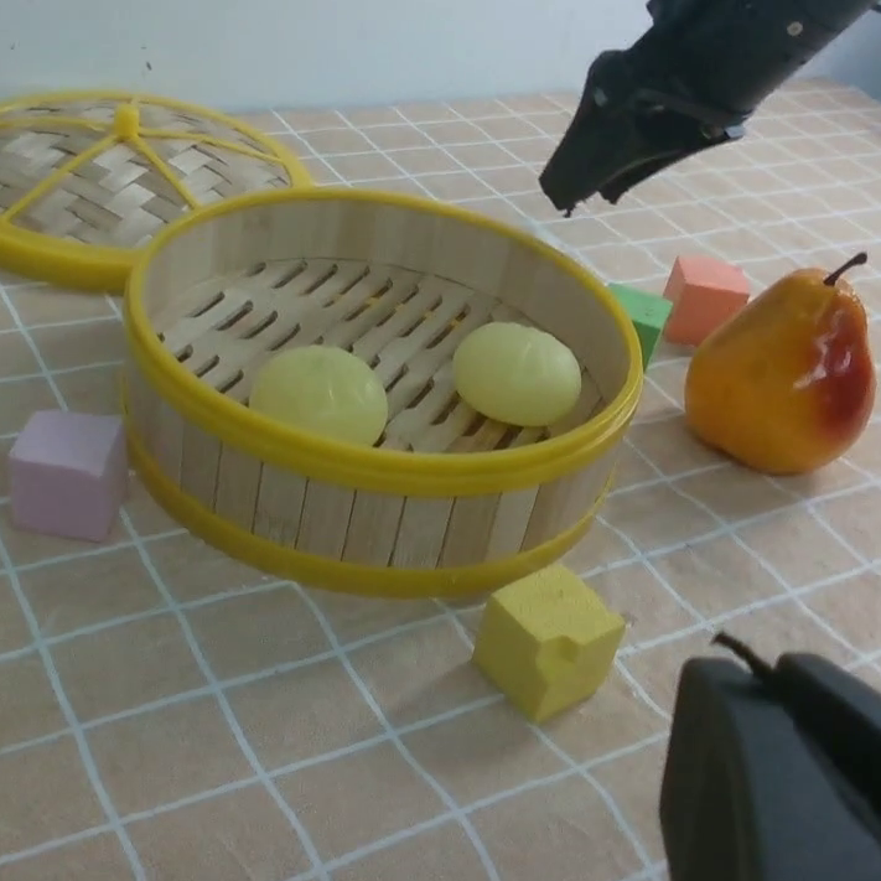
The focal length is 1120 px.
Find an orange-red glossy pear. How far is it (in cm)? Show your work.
Pixel: (782, 382)
Edge pixels: (772, 286), (786, 475)
Apparent span = sqrt((786 - 772)**2 + (475 - 286)**2) = 190 px
True span ~ 8.6 cm
Depth = focal length * true span / apparent span = 1120 * 8.6 / 190 = 50.7 cm
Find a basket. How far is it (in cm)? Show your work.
Pixel: (430, 516)
Edge pixels: (131, 353), (622, 435)
Apparent span = sqrt((622 - 131)**2 + (435 - 353)**2) = 498 px
True span ~ 19.5 cm
Depth = focal length * true span / apparent span = 1120 * 19.5 / 498 = 43.9 cm
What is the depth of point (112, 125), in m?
0.65
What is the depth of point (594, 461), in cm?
43.6
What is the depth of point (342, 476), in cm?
40.0
